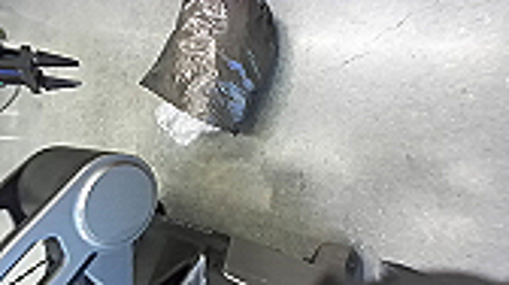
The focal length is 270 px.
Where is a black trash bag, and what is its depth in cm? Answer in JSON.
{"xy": [210, 74], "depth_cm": 56.5}
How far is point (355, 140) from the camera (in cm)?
56.7
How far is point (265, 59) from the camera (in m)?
0.61
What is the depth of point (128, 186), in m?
0.38
